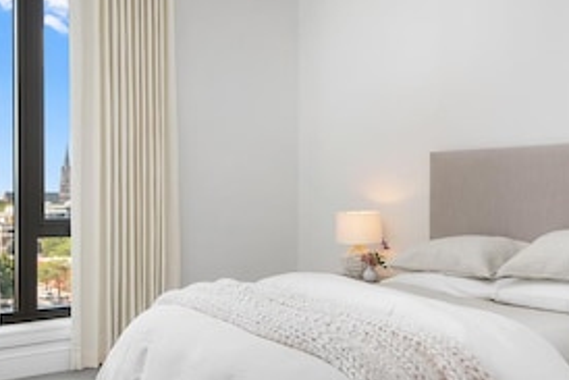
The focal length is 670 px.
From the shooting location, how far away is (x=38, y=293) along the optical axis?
4.06 meters

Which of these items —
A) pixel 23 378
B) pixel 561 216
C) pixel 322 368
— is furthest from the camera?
pixel 23 378

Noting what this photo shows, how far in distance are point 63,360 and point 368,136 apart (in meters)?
2.34

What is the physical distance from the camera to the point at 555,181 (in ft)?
10.5

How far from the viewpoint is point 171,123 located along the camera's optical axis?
425cm

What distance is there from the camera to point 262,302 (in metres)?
2.36

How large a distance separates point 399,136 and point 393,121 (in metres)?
0.11

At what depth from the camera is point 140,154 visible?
163 inches

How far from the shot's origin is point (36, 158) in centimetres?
403

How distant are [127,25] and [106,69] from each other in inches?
12.2

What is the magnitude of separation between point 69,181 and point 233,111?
3.96 ft

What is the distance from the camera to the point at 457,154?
12.2 ft

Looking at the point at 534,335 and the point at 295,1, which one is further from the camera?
the point at 295,1

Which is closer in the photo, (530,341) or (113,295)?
(530,341)

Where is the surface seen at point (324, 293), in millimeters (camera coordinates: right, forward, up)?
(159, 2544, -402)

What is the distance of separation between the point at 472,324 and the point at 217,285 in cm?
109

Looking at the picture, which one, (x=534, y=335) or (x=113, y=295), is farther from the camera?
(x=113, y=295)

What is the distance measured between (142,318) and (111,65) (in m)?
2.00

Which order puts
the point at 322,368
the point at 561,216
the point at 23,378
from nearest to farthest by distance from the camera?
the point at 322,368 < the point at 561,216 < the point at 23,378

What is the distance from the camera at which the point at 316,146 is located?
4.82 meters

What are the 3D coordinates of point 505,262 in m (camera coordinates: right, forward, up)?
(1.03, 3.04, -0.34)

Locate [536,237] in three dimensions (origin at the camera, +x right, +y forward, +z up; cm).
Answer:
(126, 325, -24)

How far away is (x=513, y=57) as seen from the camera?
3.50 metres
